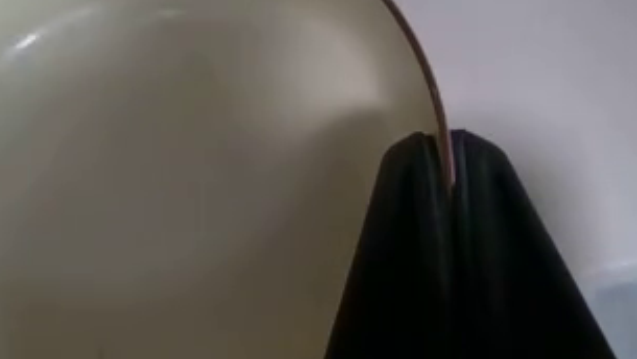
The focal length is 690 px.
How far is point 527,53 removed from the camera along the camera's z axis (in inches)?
5.74

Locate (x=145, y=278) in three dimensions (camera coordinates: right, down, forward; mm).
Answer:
(-42, 24, 172)

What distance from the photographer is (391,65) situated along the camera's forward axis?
0.477 feet

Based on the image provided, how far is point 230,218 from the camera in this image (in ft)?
0.555

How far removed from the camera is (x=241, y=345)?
163 mm

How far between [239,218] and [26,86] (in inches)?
2.51

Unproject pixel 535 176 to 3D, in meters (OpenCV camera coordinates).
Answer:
(0.046, -0.001, 0.140)

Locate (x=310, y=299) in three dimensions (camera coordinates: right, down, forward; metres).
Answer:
(-0.002, 0.027, 0.158)

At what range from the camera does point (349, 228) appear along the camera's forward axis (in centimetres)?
15.7

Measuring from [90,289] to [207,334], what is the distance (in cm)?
3.2

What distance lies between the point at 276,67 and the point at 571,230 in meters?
0.078

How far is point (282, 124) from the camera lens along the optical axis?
0.166 metres

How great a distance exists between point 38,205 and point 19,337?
0.032 metres

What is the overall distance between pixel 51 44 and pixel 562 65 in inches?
4.91

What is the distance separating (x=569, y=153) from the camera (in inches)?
5.48

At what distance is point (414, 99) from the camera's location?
0.138 meters

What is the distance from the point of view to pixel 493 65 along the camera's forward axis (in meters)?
0.147

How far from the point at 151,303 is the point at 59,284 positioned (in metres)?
0.024
